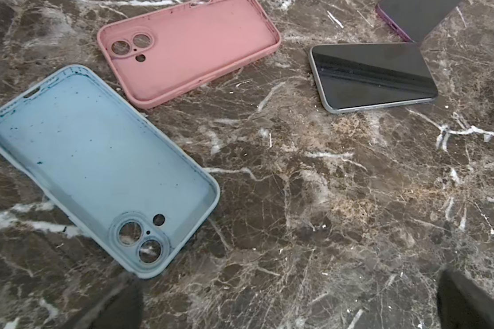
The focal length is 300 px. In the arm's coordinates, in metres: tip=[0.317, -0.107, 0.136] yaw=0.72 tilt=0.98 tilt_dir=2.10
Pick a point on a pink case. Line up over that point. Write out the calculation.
Pink case: pixel (210, 35)
Where the gripper would land: (234, 294)
Gap right in the picture ≈ -0.040 m
Gap up in the picture ≈ 0.200 m
Picture right, in the arm's axes = (cos(yaw), sin(yaw)) = (cos(0.72), sin(0.72)) = (0.752, 0.659)
Picture up, in the arm's axes = (-sin(yaw), cos(yaw)) = (-0.659, 0.752)
Move = gap right · picture right + gap up · picture up = -0.040 · (0.752, 0.659) + 0.200 · (-0.659, 0.752) = (-0.162, 0.124) m
Goal = tip + move = (0.317, -0.107) + (-0.162, 0.124) = (0.155, 0.017) m
Length of the move = √((-0.162)² + 0.124²) = 0.204 m
Lined up before moving (within 0.02 m)? 0.204 ≥ 0.02, so no
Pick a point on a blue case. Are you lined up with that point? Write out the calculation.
Blue case: pixel (71, 134)
Where the gripper would land: (234, 294)
Gap right in the picture ≈ -0.125 m
Gap up in the picture ≈ 0.095 m
Picture right, in the arm's axes = (cos(yaw), sin(yaw)) = (cos(0.72), sin(0.72)) = (0.752, 0.659)
Picture up, in the arm's axes = (-sin(yaw), cos(yaw)) = (-0.659, 0.752)
Move = gap right · picture right + gap up · picture up = -0.125 · (0.752, 0.659) + 0.095 · (-0.659, 0.752) = (-0.157, -0.011) m
Goal = tip + move = (0.317, -0.107) + (-0.157, -0.011) = (0.160, -0.118) m
Length of the move = √((-0.157)² + (-0.011)²) = 0.157 m
Lined up (within 0.02 m)? 0.157 ≥ 0.02, so no
